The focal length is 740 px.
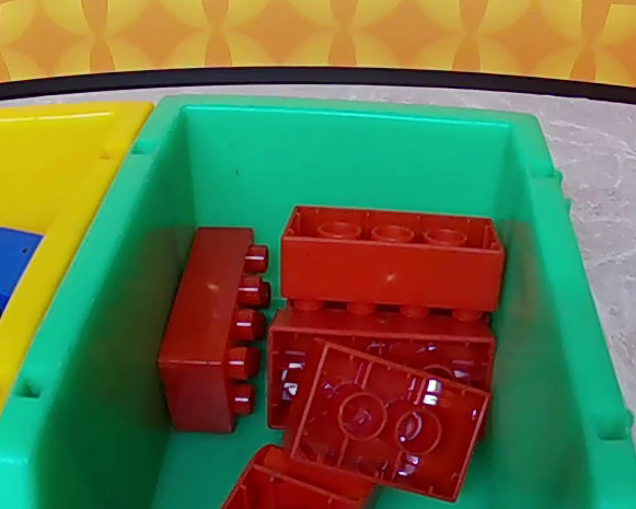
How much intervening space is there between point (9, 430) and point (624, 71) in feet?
1.40

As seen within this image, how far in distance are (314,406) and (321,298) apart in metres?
0.04

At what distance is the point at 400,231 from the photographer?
225 millimetres

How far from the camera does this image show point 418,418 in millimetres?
191

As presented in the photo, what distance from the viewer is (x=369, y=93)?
15.79 inches

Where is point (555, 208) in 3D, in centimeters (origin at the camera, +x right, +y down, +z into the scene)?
(6.1, -1.3, 18.4)

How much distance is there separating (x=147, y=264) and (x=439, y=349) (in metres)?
0.08

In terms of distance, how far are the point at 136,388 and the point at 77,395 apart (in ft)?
0.14

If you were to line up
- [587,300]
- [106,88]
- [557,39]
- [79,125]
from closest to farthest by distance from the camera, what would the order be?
[587,300], [79,125], [557,39], [106,88]

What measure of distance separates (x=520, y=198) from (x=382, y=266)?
0.142 ft

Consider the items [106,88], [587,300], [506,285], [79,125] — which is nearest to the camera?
[587,300]

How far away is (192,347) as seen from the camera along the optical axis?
0.673ft

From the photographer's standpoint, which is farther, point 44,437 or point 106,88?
point 106,88

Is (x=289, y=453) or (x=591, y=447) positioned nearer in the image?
(x=591, y=447)

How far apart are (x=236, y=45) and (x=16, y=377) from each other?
0.34m

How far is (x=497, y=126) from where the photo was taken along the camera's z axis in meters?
0.22

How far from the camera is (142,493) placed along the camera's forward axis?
0.19m

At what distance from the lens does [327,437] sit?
189 mm

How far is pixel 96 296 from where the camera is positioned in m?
0.16

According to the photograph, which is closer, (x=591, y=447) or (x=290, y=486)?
(x=591, y=447)

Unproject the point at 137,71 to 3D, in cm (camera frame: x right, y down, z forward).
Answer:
(-11.4, -11.7, 44.7)

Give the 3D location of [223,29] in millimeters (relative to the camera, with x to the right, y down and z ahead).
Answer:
(-57, -137, 430)

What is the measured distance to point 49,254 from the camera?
0.558 feet
